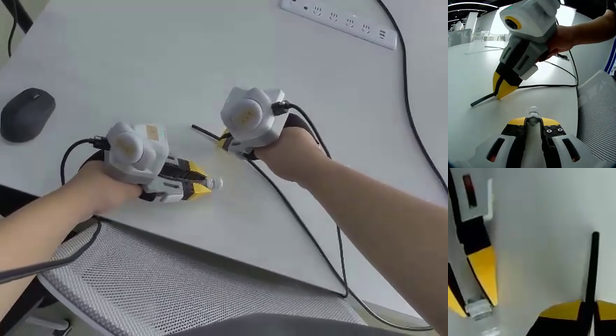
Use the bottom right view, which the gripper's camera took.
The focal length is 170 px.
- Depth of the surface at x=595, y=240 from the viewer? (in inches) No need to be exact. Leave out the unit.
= 5
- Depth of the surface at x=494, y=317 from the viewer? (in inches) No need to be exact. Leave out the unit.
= 6
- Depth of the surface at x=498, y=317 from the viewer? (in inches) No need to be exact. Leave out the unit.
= 5
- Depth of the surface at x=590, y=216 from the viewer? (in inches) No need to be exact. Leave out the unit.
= 6
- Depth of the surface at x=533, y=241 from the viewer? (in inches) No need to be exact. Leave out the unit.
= 6
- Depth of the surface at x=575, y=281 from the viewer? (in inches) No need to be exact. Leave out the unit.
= 5
